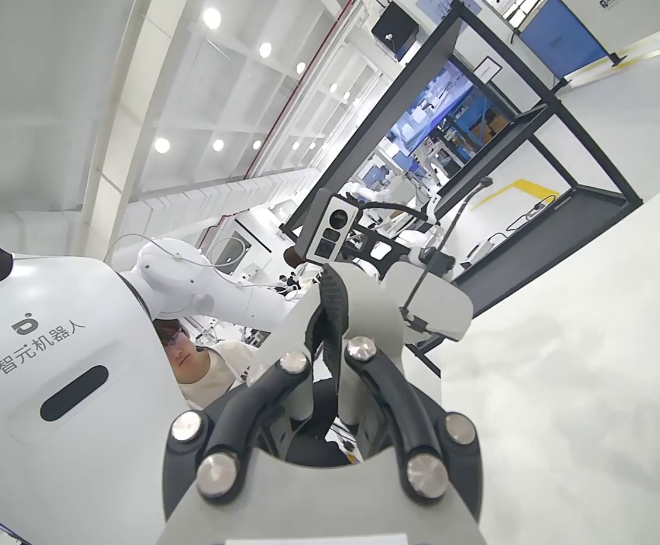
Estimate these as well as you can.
pixel (471,93) or pixel (178,154) in front: pixel (471,93)
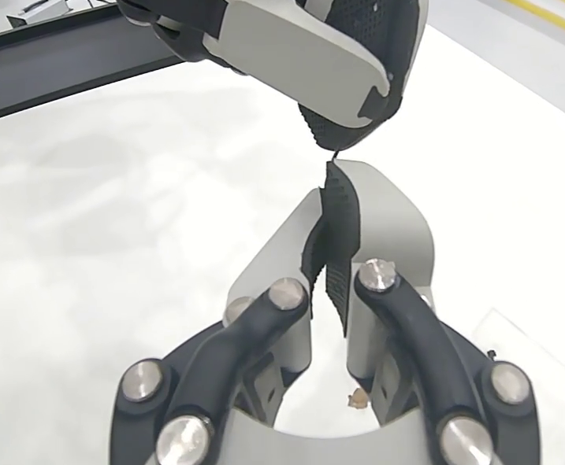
pixel (6,384) or pixel (407,337) in front: pixel (407,337)
